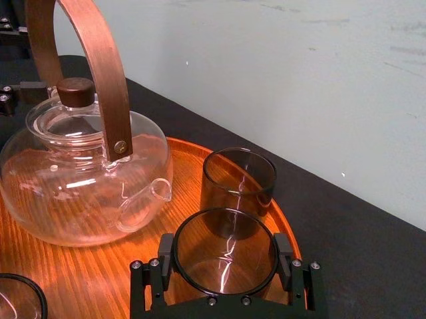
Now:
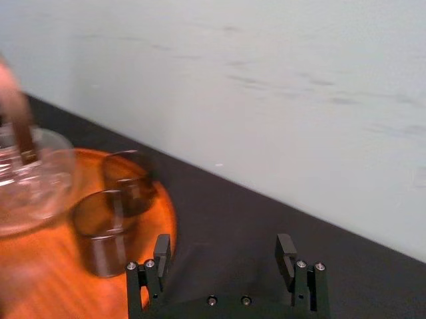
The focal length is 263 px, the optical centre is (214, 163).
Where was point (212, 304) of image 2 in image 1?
on the gripper
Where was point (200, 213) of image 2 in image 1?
[326, 243]
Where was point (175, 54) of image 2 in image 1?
[303, 17]
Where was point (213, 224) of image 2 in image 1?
[349, 265]
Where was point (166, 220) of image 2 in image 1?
hidden
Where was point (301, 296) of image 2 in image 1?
on the gripper
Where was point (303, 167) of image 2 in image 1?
out of view
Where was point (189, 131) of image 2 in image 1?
[305, 124]
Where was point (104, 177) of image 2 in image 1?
[207, 182]
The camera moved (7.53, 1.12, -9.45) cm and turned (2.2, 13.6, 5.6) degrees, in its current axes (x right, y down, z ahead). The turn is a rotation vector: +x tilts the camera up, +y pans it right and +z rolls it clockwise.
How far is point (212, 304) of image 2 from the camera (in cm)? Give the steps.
Same point in image 1: it moves with the camera, so can't triangulate
Estimated depth ≈ 12.1 cm
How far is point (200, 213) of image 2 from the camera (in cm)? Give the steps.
Same point in image 1: (326, 243)
Lens distortion: small
Without the rotation = (326, 243) rotated by (-2.2, -13.6, -5.6) degrees = (266, 240)
Parallax in x = 266 - 200 = 66 px
Pixels from centre = 266 - 214 = 52 px
Depth = (focal length * move right - pixels from centre * move ahead) / parallax = (263 * 7.53 - 52 * (-9.45)) / 66 = (1980.39 - (-491.4)) / 66 = 2471.79 / 66 = 37.5 cm
